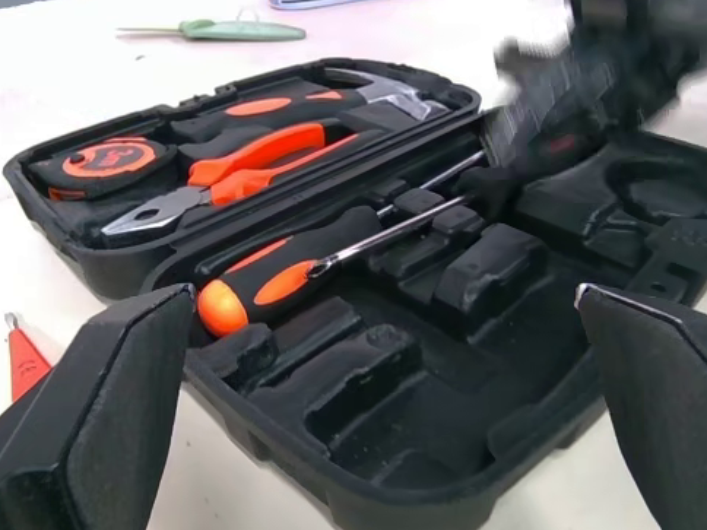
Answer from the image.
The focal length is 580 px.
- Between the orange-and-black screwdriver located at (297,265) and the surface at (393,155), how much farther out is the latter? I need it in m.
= 0.059
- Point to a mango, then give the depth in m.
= Not found
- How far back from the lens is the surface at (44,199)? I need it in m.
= 0.255
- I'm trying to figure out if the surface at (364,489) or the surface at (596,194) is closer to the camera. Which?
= surface at (364,489)
